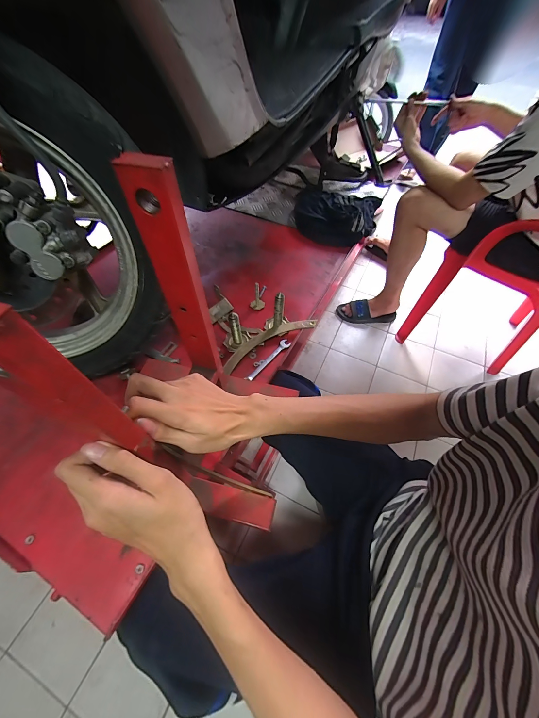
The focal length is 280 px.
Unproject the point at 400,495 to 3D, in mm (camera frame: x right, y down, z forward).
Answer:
(229, 238, 489)

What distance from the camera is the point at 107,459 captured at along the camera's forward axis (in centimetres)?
21.7

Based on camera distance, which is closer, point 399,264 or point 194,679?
point 194,679

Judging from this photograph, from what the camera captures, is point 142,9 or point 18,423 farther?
point 18,423

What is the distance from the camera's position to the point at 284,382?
574 mm

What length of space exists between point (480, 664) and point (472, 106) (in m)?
1.245

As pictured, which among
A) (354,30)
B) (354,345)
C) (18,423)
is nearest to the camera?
(18,423)

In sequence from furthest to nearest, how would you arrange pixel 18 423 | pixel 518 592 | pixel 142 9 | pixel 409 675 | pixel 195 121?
pixel 18 423 → pixel 195 121 → pixel 409 675 → pixel 142 9 → pixel 518 592

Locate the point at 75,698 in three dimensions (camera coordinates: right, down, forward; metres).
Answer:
(-0.448, 0.786, 0.648)

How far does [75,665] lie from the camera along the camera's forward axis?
683 mm

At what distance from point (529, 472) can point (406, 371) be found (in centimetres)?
94.8

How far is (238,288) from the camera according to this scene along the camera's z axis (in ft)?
2.238

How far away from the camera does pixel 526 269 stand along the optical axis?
0.885 meters

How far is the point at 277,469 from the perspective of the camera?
915 millimetres

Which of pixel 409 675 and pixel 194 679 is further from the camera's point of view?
pixel 194 679

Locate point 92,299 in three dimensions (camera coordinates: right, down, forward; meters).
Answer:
(-0.298, -0.100, 0.474)

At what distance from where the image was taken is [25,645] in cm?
69.2

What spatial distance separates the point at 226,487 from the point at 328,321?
1.024 meters

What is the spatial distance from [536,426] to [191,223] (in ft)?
2.971

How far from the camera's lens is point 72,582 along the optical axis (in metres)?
0.368

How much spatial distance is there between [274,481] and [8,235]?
84.7cm

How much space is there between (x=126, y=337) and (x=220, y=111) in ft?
1.155

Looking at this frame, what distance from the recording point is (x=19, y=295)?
1.273 feet
